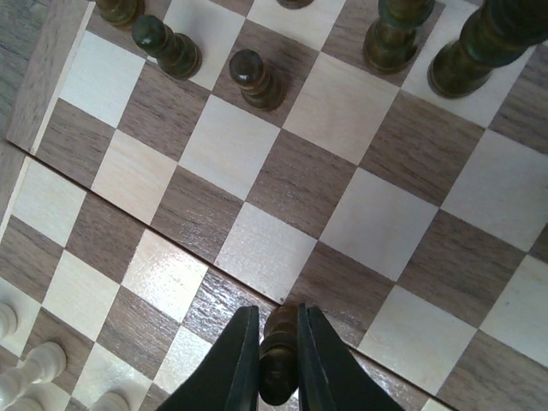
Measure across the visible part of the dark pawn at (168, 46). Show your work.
True span ≈ 2.7 cm
Opposite edges: (139, 18), (195, 72)
Span in the image = √((195 − 139)² + (72 − 18)²) = 78 px
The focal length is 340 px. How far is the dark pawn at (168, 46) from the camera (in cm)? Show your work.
Depth = focal length × true span ÷ span in the image = 340 × 2.7 ÷ 78 = 11.8 cm
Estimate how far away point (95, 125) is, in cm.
13.7
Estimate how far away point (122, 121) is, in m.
0.134
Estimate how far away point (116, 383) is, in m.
0.143
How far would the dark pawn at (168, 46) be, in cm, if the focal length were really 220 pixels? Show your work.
Depth = focal length × true span ÷ span in the image = 220 × 2.7 ÷ 78 = 7.6 cm
